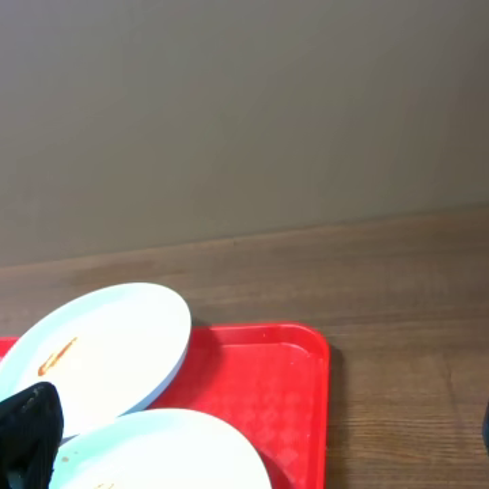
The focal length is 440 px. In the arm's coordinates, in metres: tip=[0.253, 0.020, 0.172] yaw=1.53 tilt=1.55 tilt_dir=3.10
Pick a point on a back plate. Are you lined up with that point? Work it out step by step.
Back plate: pixel (94, 355)
Spot straight below the gripper: below the image
Gap right in the image ≈ -0.205 m
Gap up in the image ≈ 0.260 m
Image right, in the arm's axes = (cos(yaw), sin(yaw)) = (cos(1.53), sin(1.53)) = (0.041, 0.999)
Image up, in the arm's axes = (-sin(yaw), cos(yaw)) = (-0.999, 0.041)
Move = gap right × image right + gap up × image up = -0.205 × (0.041, 0.999) + 0.260 × (-0.999, 0.041) = (-0.268, -0.194) m
New position = tip + move = (0.253, 0.020) + (-0.268, -0.194) = (-0.015, -0.174) m
Distance to move = √((-0.268)² + (-0.194)²) = 0.331 m
Lined up (within 0.02 m)? 0.331 ≥ 0.02, so no
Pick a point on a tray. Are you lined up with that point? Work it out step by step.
Tray: pixel (265, 367)
Spot straight below the gripper: below the image
Gap right in the image ≈ -0.039 m
Gap up in the image ≈ 0.220 m
Image right, in the arm's axes = (cos(yaw), sin(yaw)) = (cos(1.53), sin(1.53)) = (0.041, 0.999)
Image up, in the arm's axes = (-sin(yaw), cos(yaw)) = (-0.999, 0.041)
Move = gap right × image right + gap up × image up = -0.039 × (0.041, 0.999) + 0.220 × (-0.999, 0.041) = (-0.221, -0.030) m
New position = tip + move = (0.253, 0.020) + (-0.221, -0.030) = (0.032, -0.010) m
Distance to move = √((-0.221)² + (-0.030)²) = 0.223 m
Lined up (within 0.02 m)? 0.223 ≥ 0.02, so no
